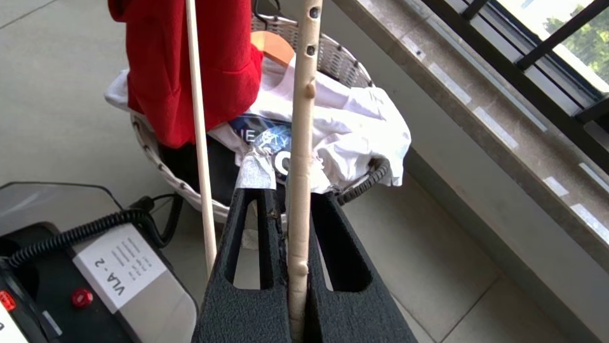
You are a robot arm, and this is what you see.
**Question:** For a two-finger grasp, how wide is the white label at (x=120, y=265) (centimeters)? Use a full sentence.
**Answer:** Edge to edge, the white label at (x=120, y=265) spans 9.8 cm.

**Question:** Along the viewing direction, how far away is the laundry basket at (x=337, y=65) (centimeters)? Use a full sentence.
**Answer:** The laundry basket at (x=337, y=65) has a depth from the camera of 69.3 cm.

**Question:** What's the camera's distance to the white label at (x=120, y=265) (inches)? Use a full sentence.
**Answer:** In this image, the depth of the white label at (x=120, y=265) is roughly 23.8 in.

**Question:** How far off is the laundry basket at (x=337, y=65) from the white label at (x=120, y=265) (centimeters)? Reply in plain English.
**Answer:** Straight-line distance, the white label at (x=120, y=265) to the laundry basket at (x=337, y=65): 47.2 cm.

